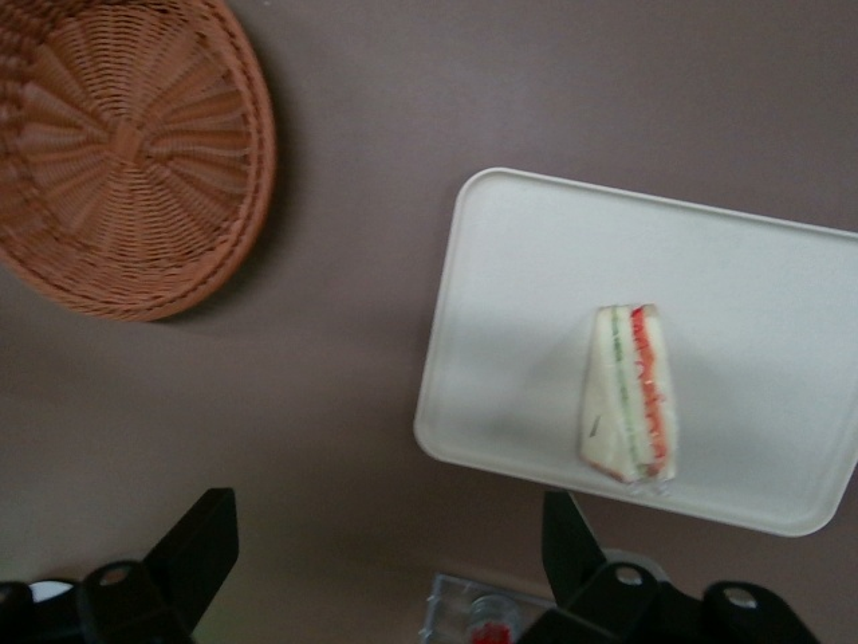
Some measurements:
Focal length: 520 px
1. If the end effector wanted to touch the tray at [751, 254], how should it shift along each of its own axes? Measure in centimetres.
right: 27.2, up: 6.9 and forward: 26.9
